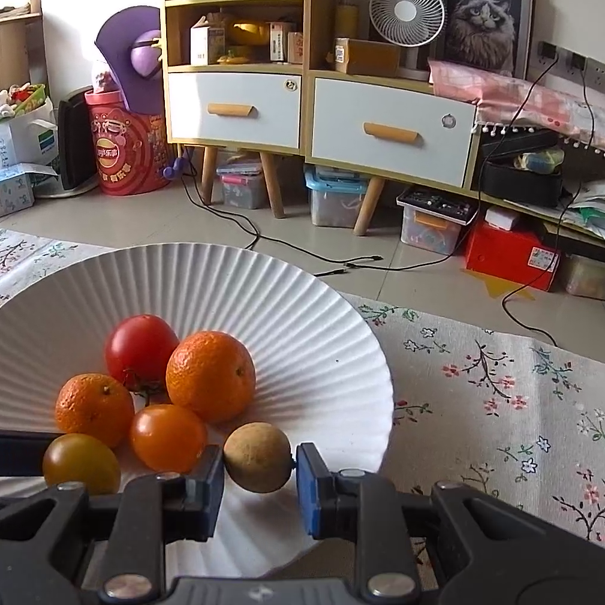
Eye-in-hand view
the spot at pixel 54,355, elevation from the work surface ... 0.02 m
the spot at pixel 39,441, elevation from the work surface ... 0.05 m
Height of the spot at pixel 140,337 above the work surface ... 0.04 m
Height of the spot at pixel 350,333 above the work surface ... 0.03 m
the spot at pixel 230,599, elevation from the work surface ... 0.11 m
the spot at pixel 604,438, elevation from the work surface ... 0.00 m
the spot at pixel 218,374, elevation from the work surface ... 0.04 m
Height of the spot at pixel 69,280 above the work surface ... 0.04 m
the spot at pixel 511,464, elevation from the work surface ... 0.00 m
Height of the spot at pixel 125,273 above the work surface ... 0.03 m
